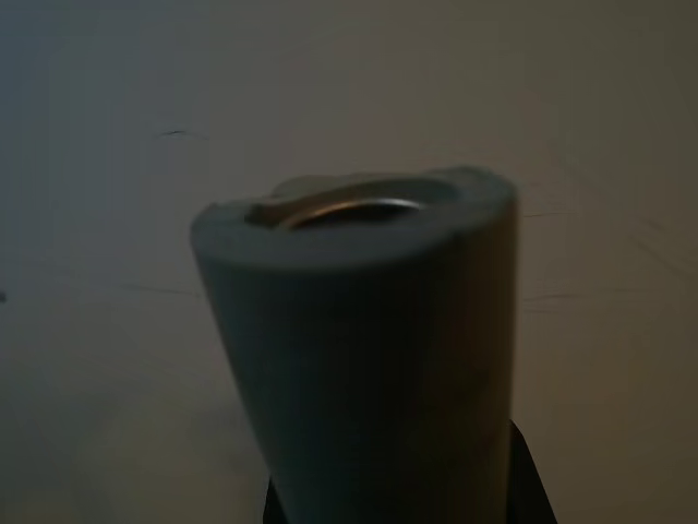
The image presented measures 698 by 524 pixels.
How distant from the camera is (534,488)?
0.070m
